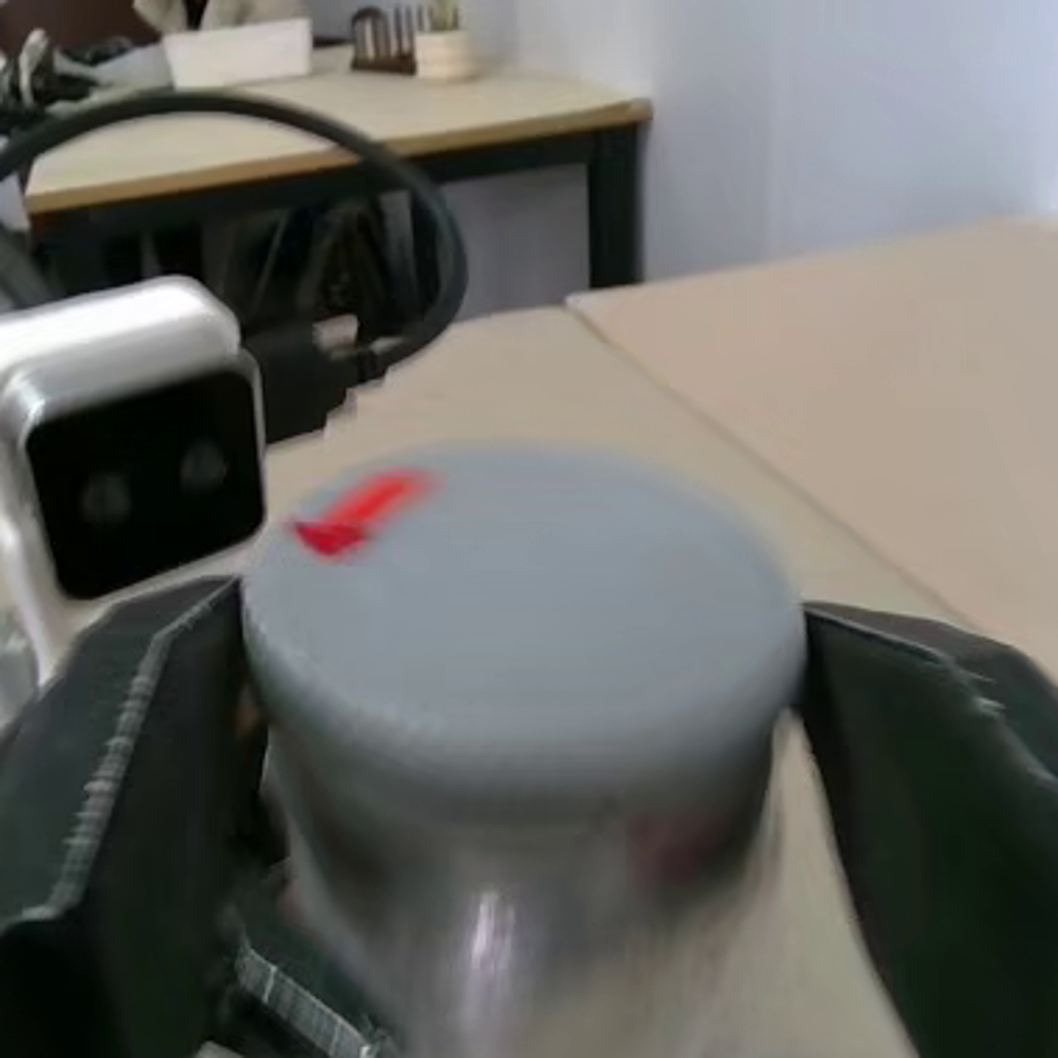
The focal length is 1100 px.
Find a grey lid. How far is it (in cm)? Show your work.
Position in the image: (562, 635)
Opposite edges: (247, 630), (802, 630)
Size in pixels = 802 - 247 = 555 px
True size ≈ 4.6 cm
Distance from the camera = focal length × true size / size in pixels = 1100 × 4.6 / 555 = 9.1 cm
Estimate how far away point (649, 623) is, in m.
0.089
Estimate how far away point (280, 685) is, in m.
0.088
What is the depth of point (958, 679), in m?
0.075
